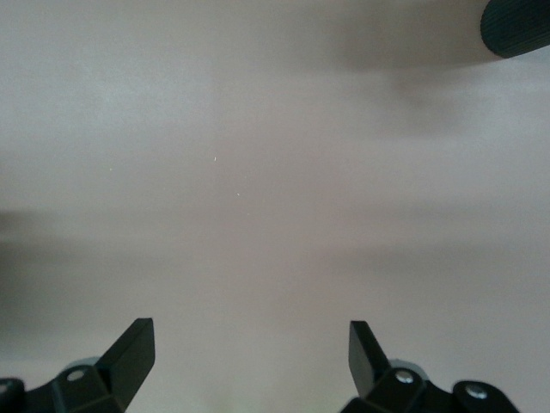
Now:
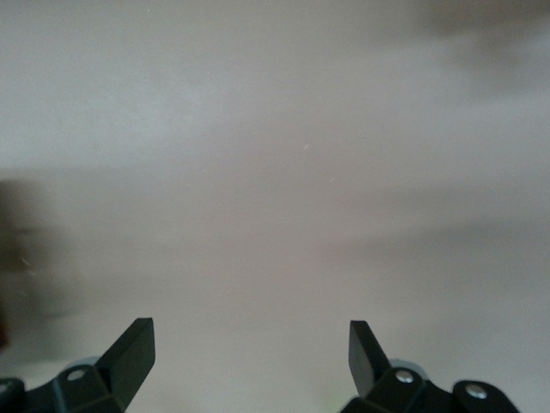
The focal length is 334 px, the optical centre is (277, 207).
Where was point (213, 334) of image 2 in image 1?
[111, 337]
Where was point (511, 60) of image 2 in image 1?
[417, 105]
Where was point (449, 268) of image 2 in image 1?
[346, 296]
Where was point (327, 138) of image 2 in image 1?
[238, 156]
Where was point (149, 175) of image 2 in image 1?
[56, 170]
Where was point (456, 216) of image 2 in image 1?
[356, 246]
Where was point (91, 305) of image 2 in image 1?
out of view
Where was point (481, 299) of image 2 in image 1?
[375, 328]
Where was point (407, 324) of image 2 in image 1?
[303, 346]
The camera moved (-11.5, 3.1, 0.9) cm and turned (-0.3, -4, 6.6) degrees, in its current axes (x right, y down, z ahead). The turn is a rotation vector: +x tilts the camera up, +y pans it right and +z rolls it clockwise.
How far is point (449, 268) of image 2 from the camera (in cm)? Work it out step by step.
Same point in image 1: (346, 296)
Lens distortion: small
Corrected for the turn = (346, 296) rotated by (0.3, 4, -6.6) degrees = (380, 286)
Shift in x = 380 - 449 = -69 px
Pixels from centre = 380 - 277 = 103 px
Depth = (focal length * move right - pixels from centre * move ahead) / shift = (334 * (-11.5) - 103 * 0.9) / (-69) = (-3841 - 92.7) / (-69) = -3933.7 / (-69) = 57.0 cm
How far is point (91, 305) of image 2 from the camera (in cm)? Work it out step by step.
Same point in image 1: out of view, so can't triangulate
Estimated depth: about 61.7 cm
